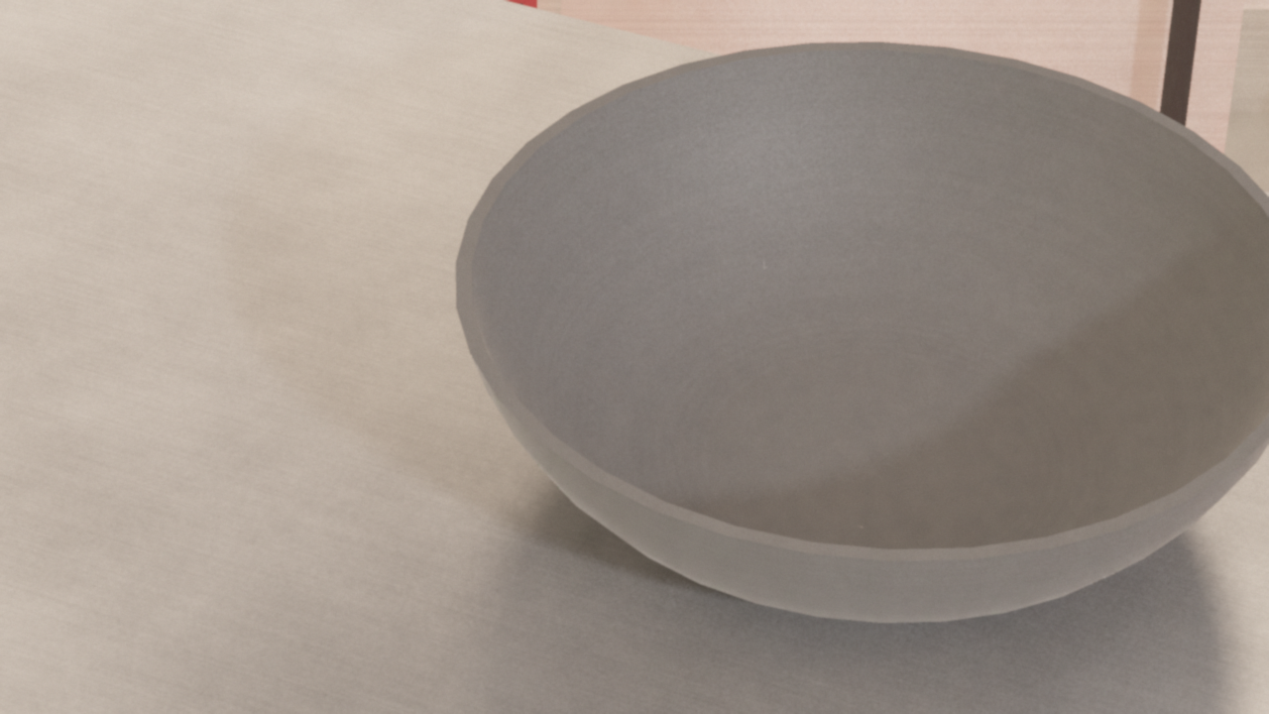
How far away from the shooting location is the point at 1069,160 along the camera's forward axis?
0.738 m

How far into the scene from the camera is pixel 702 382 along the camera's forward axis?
2.381 ft

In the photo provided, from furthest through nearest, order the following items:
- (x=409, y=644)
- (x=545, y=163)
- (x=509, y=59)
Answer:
(x=509, y=59) → (x=545, y=163) → (x=409, y=644)

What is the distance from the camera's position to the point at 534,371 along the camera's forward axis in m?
0.697

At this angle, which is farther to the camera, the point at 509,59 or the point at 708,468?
the point at 509,59

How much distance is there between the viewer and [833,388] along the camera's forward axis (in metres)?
0.726

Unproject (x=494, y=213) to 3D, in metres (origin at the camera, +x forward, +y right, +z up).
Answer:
(0.700, -0.027, 0.027)

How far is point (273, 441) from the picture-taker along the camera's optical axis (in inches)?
28.23

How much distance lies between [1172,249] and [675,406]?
0.103 metres

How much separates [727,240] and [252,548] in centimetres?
12.0

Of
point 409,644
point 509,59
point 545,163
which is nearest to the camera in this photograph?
point 409,644

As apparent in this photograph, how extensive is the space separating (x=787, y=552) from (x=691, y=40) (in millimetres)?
859

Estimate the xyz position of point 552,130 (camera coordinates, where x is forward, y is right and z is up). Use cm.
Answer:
(71.9, -1.6, 4.5)

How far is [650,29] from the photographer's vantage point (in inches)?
57.60

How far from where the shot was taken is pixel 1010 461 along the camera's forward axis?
709 mm

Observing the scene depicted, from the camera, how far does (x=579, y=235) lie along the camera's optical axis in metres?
0.724

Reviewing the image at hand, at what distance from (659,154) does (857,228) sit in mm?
44

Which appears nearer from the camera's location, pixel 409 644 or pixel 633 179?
pixel 409 644

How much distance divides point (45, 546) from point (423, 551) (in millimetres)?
72

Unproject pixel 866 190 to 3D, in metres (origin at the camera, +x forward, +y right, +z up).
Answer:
(0.749, 0.048, 0.034)

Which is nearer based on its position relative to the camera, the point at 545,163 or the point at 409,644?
the point at 409,644

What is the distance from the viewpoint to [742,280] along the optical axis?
74.2 centimetres

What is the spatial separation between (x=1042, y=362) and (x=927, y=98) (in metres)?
0.060
